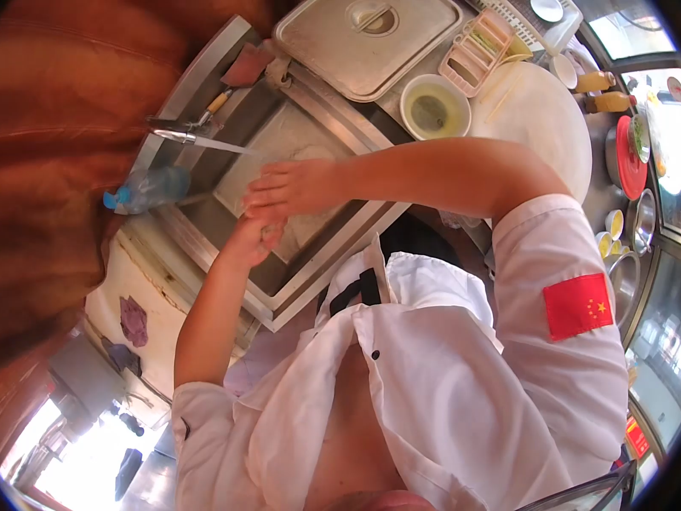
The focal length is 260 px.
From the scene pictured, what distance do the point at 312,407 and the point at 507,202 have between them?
0.837 ft

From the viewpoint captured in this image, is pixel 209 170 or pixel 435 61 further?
pixel 209 170

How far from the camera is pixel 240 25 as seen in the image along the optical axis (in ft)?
1.177

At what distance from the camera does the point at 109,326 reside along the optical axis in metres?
0.646

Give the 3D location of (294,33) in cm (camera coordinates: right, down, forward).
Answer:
(-9.0, -46.8, 39.8)

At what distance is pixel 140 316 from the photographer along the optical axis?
58.9cm

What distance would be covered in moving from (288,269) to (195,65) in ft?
2.305

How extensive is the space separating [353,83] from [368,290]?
408 mm

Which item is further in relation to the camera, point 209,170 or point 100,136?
point 209,170

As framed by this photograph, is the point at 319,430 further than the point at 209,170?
No

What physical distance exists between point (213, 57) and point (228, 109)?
0.532 ft

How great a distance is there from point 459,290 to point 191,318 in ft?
1.595

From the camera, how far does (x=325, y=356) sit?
26.2 cm

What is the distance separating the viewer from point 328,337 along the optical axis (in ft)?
0.923

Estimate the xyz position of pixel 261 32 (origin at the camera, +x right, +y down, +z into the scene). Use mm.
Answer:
(-204, -597, 483)

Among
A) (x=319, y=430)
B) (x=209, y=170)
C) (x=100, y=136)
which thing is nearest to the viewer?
(x=319, y=430)

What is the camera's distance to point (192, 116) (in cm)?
50.9

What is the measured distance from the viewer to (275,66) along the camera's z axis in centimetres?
48.5

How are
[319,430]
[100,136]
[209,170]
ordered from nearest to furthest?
[319,430], [100,136], [209,170]

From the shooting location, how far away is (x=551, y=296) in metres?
0.140

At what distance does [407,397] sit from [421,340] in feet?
0.222

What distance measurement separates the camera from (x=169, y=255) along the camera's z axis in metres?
0.662

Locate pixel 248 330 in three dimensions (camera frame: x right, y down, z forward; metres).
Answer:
(-0.267, 0.223, 0.715)
